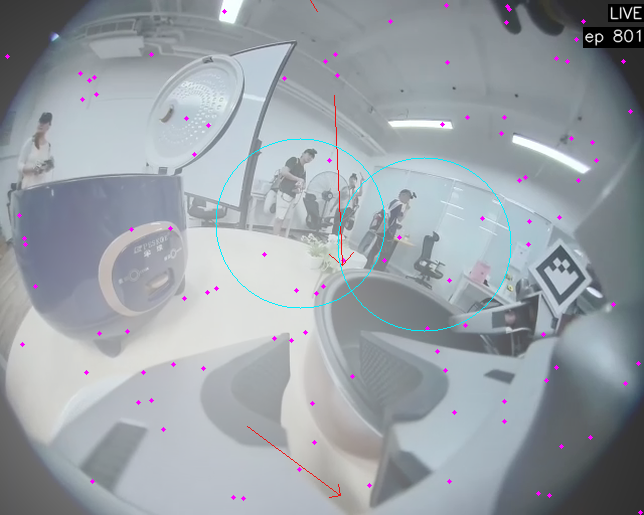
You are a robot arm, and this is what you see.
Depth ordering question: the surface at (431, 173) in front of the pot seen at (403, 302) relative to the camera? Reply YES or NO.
NO
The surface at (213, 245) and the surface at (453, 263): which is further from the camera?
the surface at (453, 263)
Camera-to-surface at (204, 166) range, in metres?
0.59 m
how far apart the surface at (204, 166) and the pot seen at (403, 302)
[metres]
0.99 m
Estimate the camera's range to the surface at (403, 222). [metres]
3.30 m
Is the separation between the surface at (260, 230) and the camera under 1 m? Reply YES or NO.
NO
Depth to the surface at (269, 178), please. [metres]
2.64 m
